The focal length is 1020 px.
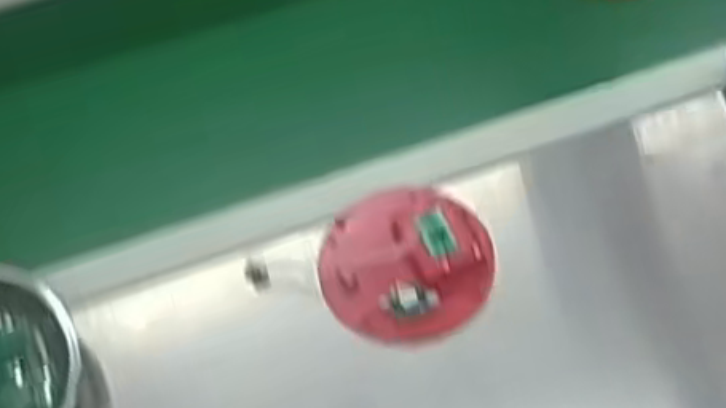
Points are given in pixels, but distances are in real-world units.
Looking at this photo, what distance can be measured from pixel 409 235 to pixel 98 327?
228 mm

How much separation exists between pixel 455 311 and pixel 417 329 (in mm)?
29

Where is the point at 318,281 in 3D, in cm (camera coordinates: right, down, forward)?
(-3.1, 5.4, 71.1)

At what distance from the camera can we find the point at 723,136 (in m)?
0.77

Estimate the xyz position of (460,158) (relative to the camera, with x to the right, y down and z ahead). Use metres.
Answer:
(0.077, -0.036, 0.801)

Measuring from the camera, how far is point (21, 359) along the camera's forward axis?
2.283ft

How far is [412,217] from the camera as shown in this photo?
72.4cm

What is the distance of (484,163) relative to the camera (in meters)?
0.79

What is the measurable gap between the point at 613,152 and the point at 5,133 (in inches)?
20.69

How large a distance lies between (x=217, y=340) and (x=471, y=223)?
7.70 inches

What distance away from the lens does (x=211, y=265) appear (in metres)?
0.75

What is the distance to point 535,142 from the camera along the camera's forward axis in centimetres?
78.8

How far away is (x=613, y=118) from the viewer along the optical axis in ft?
2.57

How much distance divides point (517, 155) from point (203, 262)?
0.26 metres

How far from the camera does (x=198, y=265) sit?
758 millimetres

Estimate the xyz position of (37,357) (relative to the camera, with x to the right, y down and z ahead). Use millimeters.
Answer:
(-220, 104, 695)

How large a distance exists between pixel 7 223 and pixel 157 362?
11.88 inches

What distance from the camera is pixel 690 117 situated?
2.525ft
